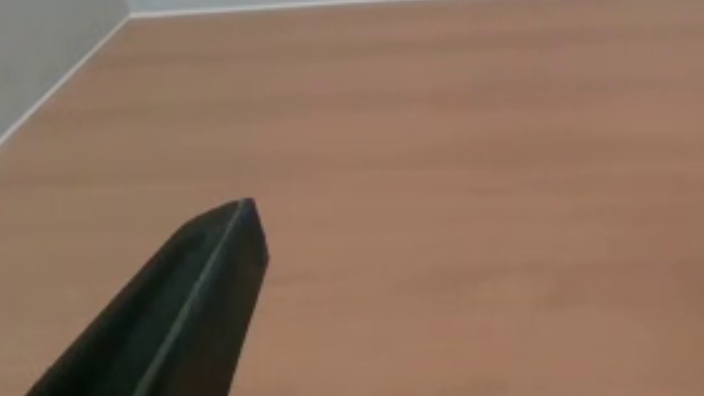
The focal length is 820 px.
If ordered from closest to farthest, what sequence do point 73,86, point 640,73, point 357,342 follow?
point 357,342 < point 640,73 < point 73,86

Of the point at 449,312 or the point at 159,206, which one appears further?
the point at 159,206

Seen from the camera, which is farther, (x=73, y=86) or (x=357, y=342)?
(x=73, y=86)

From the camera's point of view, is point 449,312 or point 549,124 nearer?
point 449,312

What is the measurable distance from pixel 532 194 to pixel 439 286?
11.8 centimetres

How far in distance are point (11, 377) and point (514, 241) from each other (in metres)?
0.318

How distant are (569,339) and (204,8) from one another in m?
0.690

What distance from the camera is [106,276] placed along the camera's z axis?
0.583 metres

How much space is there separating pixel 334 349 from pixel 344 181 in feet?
0.612

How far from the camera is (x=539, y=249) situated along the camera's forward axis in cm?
52.7

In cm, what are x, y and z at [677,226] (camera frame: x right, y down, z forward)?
(22.1, 1.8, 52.2)

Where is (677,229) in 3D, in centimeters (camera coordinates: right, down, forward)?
(22.0, 2.0, 51.9)

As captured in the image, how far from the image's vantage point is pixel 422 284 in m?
0.519

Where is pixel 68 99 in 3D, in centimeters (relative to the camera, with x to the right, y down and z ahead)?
(-26.1, -9.2, 84.5)

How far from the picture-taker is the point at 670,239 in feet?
1.683

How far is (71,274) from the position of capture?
23.40 inches

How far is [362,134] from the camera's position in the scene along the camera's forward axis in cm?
69.8

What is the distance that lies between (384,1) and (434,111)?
11.26 inches

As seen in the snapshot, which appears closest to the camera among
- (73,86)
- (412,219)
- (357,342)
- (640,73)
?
(357,342)

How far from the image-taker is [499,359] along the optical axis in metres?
0.452

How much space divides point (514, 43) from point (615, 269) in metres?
0.373

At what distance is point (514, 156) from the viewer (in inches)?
24.75

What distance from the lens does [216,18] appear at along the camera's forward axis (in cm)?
98.1
